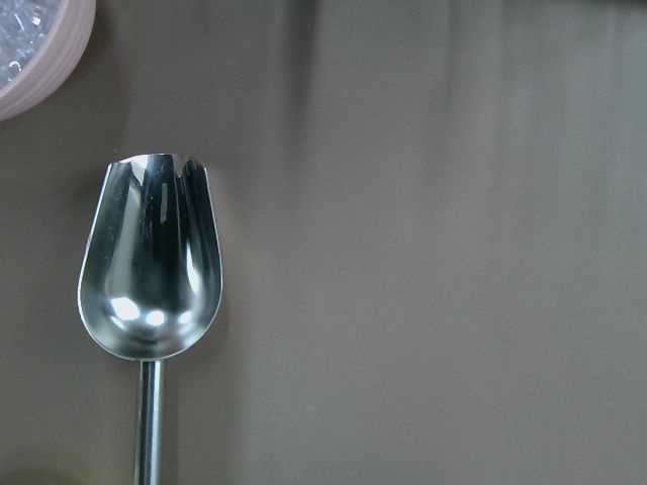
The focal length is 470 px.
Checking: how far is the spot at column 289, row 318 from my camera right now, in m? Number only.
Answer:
0.365
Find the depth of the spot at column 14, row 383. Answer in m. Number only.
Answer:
0.359
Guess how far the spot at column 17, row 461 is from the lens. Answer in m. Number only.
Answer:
0.362
